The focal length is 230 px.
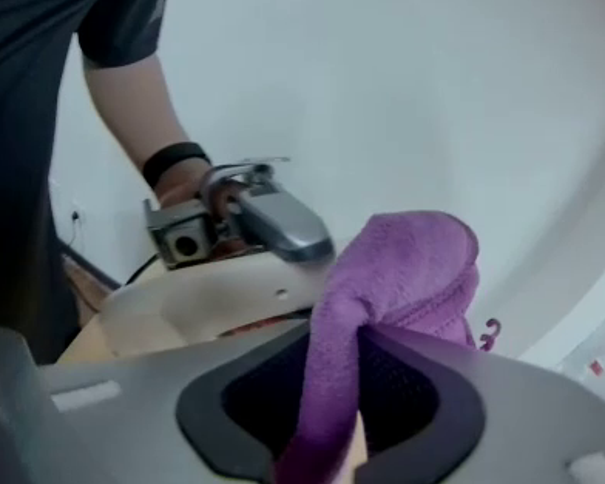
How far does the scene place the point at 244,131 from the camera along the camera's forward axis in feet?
1.988

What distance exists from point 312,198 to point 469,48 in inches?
25.16

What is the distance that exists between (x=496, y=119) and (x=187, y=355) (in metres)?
0.836

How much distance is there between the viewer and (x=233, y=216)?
0.550 ft

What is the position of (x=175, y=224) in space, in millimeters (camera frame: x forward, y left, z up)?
(165, 94, 11)

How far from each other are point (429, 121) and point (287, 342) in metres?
0.676

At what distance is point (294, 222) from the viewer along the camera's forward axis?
0.407ft

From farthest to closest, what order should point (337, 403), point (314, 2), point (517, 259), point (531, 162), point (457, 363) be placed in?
point (517, 259) → point (531, 162) → point (314, 2) → point (337, 403) → point (457, 363)

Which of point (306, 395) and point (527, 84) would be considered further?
point (527, 84)

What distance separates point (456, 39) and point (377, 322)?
29.11 inches

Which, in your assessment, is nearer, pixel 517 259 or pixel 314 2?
pixel 314 2

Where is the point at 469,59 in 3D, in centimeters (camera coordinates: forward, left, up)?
(41.5, -44.6, 49.3)

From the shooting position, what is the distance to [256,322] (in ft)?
0.453

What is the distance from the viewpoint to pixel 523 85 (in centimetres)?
41.2

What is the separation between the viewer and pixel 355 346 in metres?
0.098

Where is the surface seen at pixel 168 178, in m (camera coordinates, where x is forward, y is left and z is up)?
(0.221, 0.138, 0.061)

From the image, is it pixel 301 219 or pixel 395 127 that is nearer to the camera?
pixel 301 219

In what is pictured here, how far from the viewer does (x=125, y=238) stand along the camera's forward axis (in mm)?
821

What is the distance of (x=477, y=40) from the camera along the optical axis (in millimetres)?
381

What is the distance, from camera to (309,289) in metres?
0.131

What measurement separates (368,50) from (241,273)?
2.068 ft

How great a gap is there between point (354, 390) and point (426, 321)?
0.055 m

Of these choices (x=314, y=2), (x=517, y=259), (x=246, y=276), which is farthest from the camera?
(x=517, y=259)
